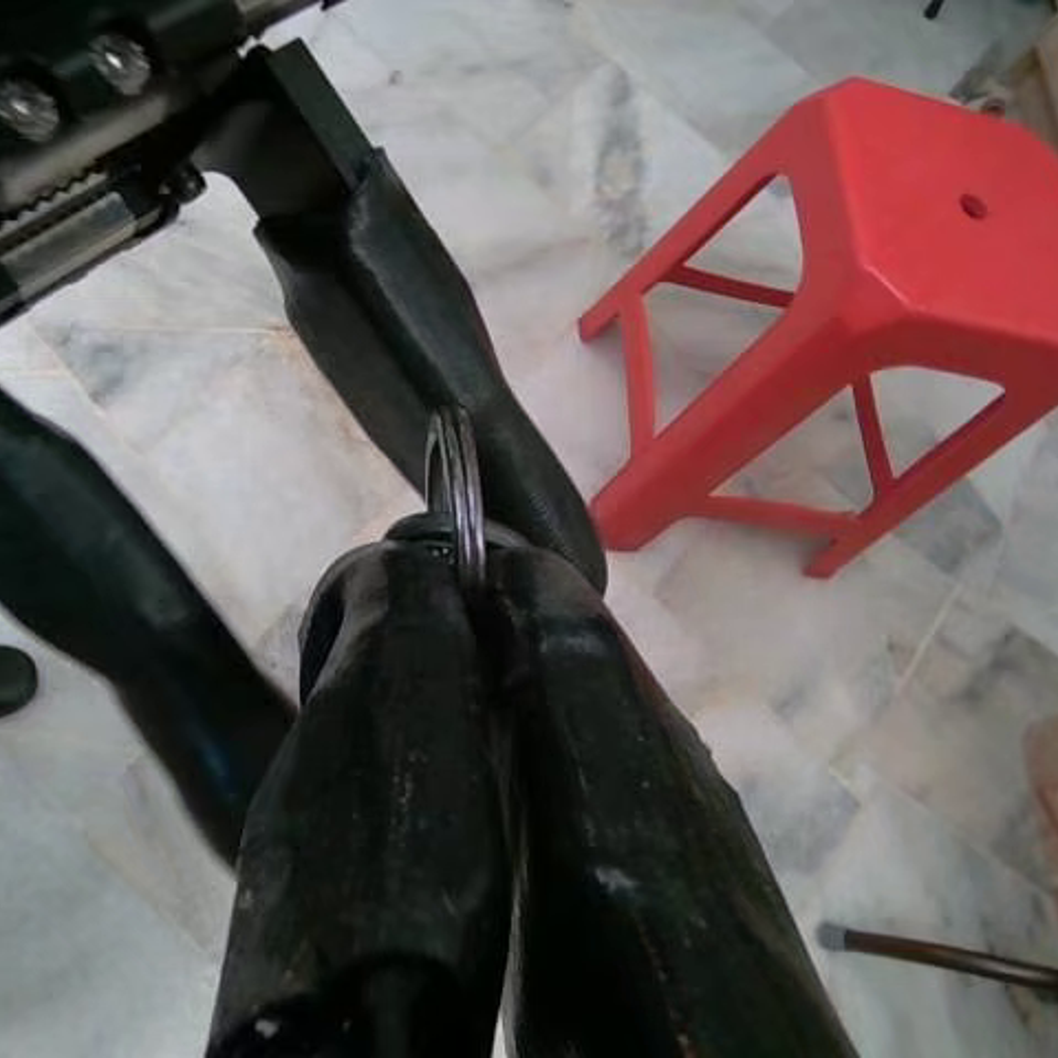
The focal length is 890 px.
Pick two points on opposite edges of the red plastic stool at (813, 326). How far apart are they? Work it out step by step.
Physical size ≈ 38.0 cm
Edge pixels: (711, 190), (938, 491)
Apparent size = √((938 − 711)² + (491 − 190)²) = 377 px
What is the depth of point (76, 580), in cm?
9.6
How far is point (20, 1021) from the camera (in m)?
0.677
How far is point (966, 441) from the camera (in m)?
0.836
